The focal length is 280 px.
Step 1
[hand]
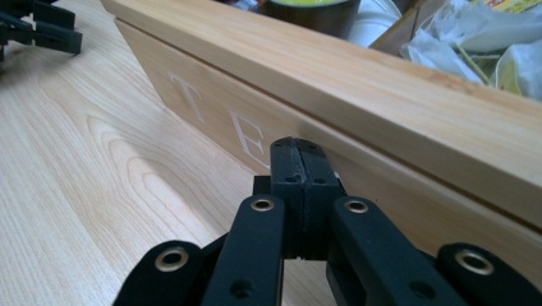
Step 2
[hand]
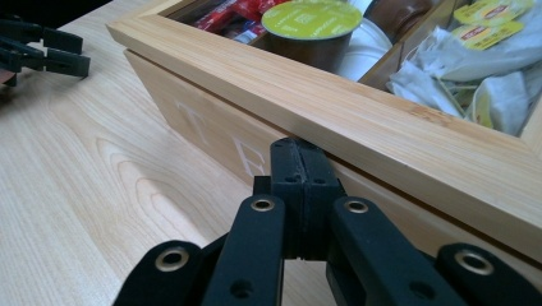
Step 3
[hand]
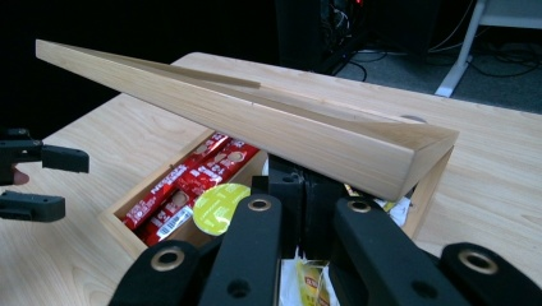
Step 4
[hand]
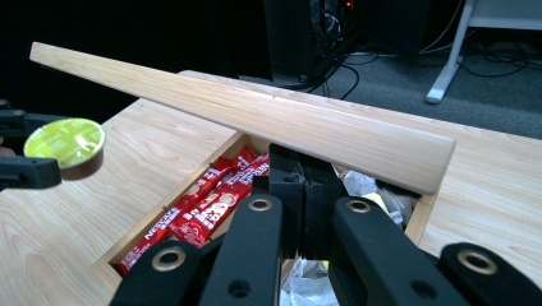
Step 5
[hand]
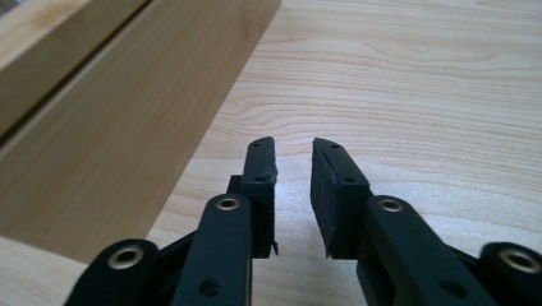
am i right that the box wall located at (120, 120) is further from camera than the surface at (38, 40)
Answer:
yep
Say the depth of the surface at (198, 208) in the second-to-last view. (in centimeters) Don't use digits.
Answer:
twenty-seven centimetres
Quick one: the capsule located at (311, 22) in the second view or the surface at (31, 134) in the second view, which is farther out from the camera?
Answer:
the surface at (31, 134) in the second view
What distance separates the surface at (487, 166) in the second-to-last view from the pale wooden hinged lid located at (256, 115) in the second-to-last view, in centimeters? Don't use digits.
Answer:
thirty-seven centimetres
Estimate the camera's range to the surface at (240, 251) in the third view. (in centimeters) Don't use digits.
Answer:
six centimetres
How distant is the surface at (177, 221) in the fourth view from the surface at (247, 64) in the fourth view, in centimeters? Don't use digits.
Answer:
one hundred fifty-five centimetres
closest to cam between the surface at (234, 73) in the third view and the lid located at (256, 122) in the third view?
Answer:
the lid located at (256, 122) in the third view
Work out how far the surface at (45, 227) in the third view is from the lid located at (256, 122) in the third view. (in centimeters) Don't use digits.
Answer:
forty centimetres
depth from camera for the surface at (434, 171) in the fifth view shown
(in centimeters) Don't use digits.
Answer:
thirteen centimetres
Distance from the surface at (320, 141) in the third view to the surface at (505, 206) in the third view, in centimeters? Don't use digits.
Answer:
twenty-nine centimetres
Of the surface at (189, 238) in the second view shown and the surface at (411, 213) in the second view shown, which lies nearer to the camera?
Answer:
the surface at (411, 213) in the second view shown
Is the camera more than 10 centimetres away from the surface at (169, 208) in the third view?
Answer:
yep
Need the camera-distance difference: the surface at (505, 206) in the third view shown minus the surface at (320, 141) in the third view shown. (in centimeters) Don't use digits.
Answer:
nineteen centimetres
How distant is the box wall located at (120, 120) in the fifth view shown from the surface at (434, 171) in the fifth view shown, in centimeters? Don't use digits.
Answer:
fourteen centimetres
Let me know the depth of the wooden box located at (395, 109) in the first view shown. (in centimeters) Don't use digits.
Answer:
seven centimetres
